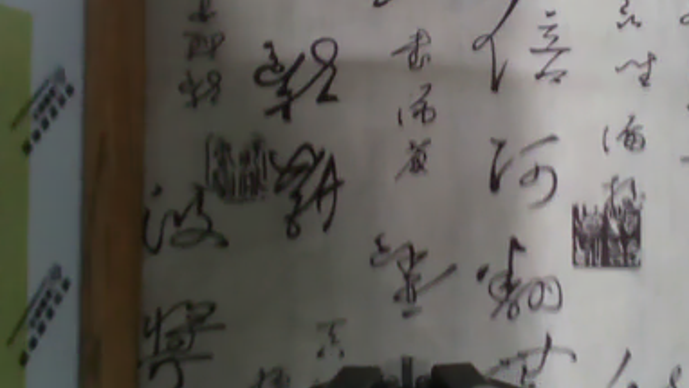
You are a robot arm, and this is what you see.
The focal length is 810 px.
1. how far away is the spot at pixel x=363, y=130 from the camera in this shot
Around 37.2 cm.
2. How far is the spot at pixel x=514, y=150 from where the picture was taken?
36.6 cm.
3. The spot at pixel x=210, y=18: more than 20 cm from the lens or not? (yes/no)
yes
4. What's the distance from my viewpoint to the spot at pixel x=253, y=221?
37.7 cm from the camera.
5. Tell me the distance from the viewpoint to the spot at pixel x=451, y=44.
It's about 36.7 cm away.
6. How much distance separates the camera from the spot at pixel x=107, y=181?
The spot at pixel x=107, y=181 sits about 36.4 cm away.
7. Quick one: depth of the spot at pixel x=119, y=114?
About 36.9 cm.
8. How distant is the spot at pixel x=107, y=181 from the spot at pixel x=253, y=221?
Straight line: 6.5 cm.
